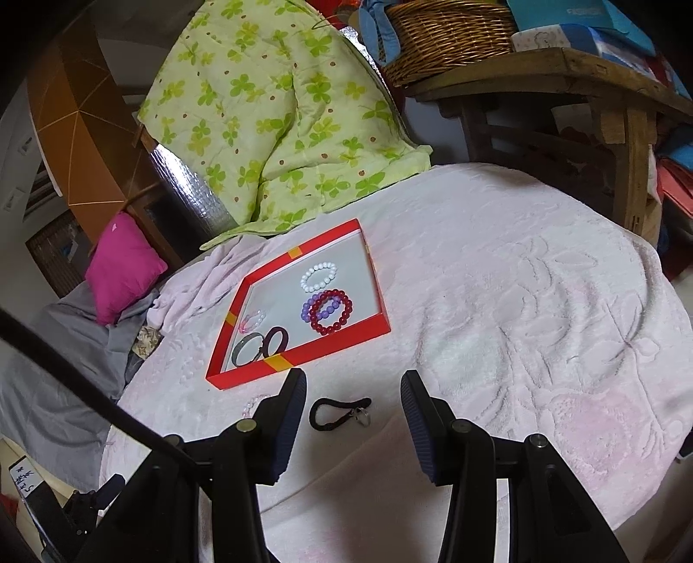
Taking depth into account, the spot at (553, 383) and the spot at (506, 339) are 2.5 in apart.
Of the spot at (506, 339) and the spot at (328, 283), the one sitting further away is the spot at (328, 283).
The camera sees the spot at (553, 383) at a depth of 6.6 in.
